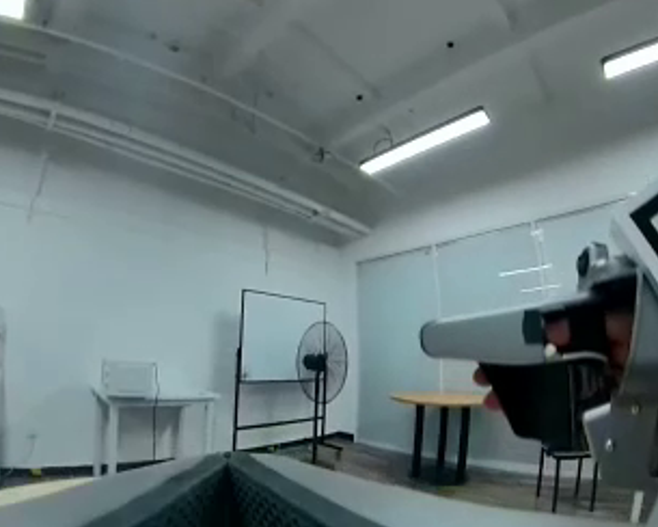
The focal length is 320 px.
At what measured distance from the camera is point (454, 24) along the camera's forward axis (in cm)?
258.7

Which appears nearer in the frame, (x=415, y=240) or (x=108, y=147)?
(x=108, y=147)

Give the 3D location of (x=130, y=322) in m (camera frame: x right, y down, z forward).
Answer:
(-1.578, 0.474, 2.247)

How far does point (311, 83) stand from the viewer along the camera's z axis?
315.0 cm

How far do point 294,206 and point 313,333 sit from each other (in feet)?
4.482

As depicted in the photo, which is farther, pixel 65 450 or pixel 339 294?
pixel 339 294

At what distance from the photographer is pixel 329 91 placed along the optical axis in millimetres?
3281

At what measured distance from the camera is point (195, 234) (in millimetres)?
2921

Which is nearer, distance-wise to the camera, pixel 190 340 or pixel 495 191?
pixel 190 340

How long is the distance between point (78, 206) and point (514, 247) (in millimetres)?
4045

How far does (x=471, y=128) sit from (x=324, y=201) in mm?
2037

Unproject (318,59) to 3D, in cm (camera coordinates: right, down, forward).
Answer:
(-1.3, -190.9, 287.4)

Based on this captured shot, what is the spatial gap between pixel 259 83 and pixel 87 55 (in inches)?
64.74

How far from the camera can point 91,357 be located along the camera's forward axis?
1.937m

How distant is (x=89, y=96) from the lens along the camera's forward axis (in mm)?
2189

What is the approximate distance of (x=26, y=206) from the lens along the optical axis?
5.725 feet

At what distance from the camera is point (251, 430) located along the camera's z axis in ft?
9.485

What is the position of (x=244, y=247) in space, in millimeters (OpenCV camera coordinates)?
(-881, -181, 3377)

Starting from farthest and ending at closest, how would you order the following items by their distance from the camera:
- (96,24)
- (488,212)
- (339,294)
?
(339,294)
(488,212)
(96,24)

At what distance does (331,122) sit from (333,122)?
0.026 m

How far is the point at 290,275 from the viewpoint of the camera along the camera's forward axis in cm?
381.3

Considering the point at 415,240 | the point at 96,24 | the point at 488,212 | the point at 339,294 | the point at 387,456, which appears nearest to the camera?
the point at 96,24

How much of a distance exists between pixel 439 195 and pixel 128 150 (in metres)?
3.349
